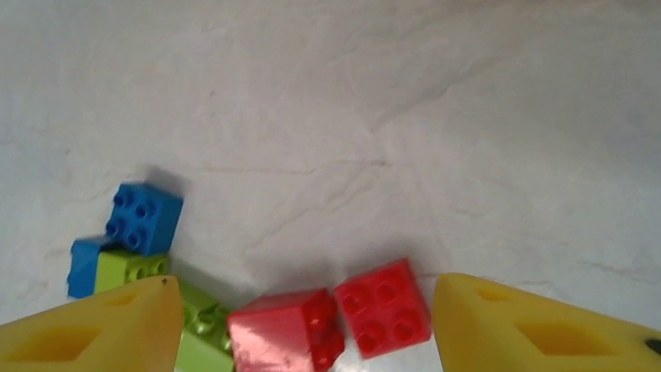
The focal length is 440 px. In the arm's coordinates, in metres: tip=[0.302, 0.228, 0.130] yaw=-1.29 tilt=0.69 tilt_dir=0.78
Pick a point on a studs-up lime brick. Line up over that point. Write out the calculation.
Studs-up lime brick: at (121, 267)
Where the gripper would land: (398, 240)
Error right in the picture ≈ -0.137 m
Error up in the picture ≈ -0.016 m
Picture right, in the arm's axes = (cos(yaw), sin(yaw)) = (cos(-1.29), sin(-1.29)) = (0.277, -0.961)
Picture up, in the arm's axes = (-sin(yaw), cos(yaw)) = (0.961, 0.277)
Move = error right × picture right + error up × picture up = -0.137 × (0.277, -0.961) + (-0.016) × (0.961, 0.277) = (-0.053, 0.127) m
Goal = tip + move = (0.302, 0.228) + (-0.053, 0.127) = (0.249, 0.355) m
Distance to move = √((-0.053)² + 0.127²) = 0.138 m
Lined up before moving (within 0.02 m)? 0.138 ≥ 0.02, so no
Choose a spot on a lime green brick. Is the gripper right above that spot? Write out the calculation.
Lime green brick: at (206, 360)
Where the gripper would land: (398, 240)
Error right in the picture ≈ -0.084 m
Error up in the picture ≈ -0.054 m
Picture right, in the arm's axes = (cos(yaw), sin(yaw)) = (cos(-1.29), sin(-1.29)) = (0.277, -0.961)
Picture up, in the arm's axes = (-sin(yaw), cos(yaw)) = (0.961, 0.277)
Move = error right × picture right + error up × picture up = -0.084 × (0.277, -0.961) + (-0.054) × (0.961, 0.277) = (-0.075, 0.066) m
Goal = tip + move = (0.302, 0.228) + (-0.075, 0.066) = (0.227, 0.294) m
Distance to move = √((-0.075)² + 0.066²) = 0.100 m
Lined up (within 0.02 m)? 0.100 ≥ 0.02, so no
